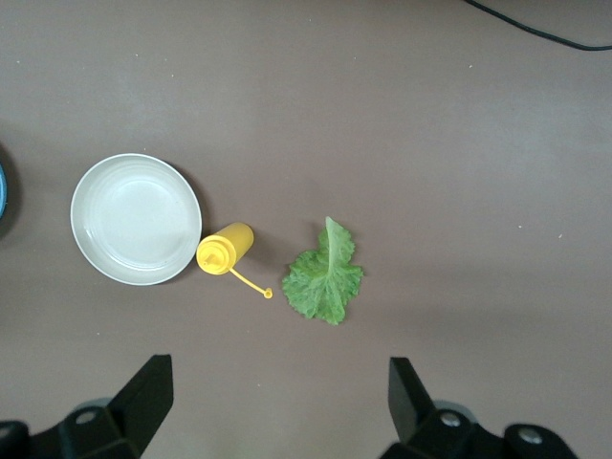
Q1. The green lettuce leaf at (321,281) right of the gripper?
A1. Yes

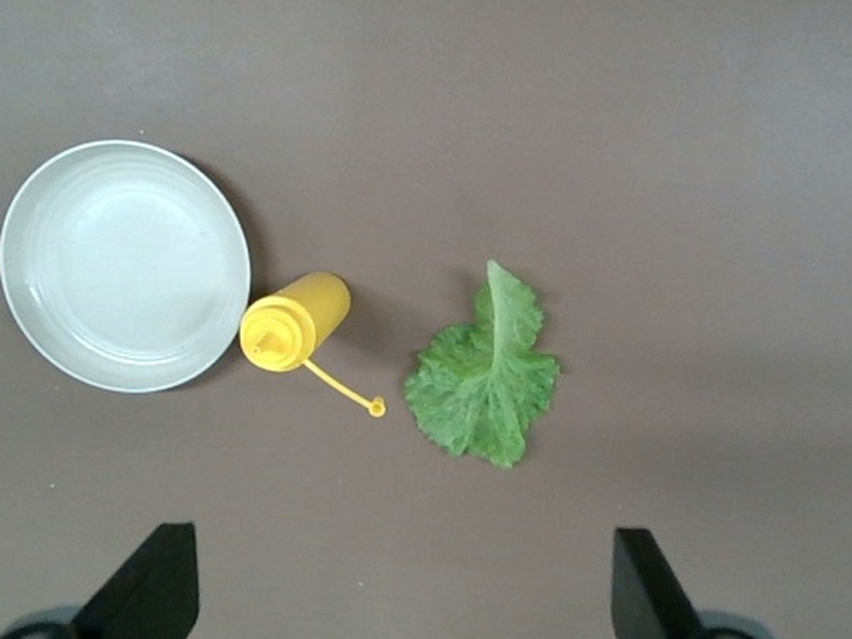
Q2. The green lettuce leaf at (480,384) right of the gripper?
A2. Yes

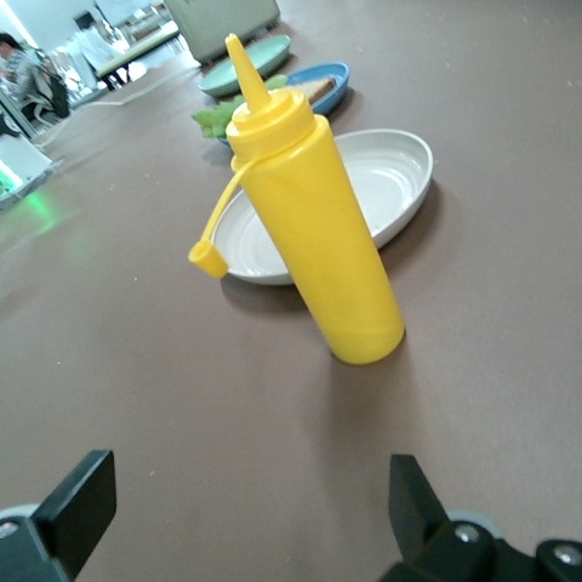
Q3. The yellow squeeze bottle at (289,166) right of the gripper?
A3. Yes

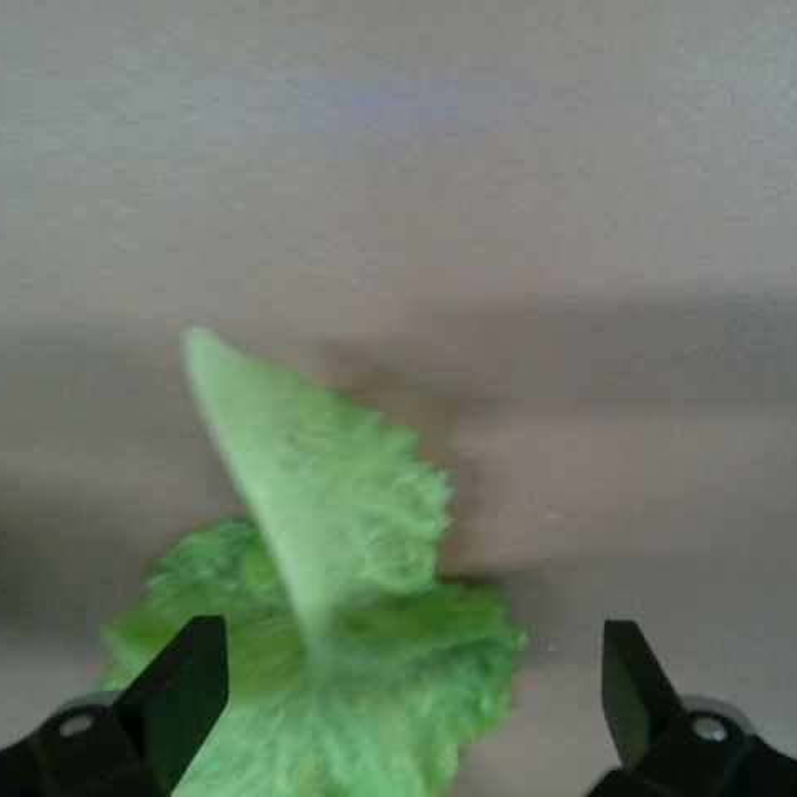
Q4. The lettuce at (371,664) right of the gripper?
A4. No

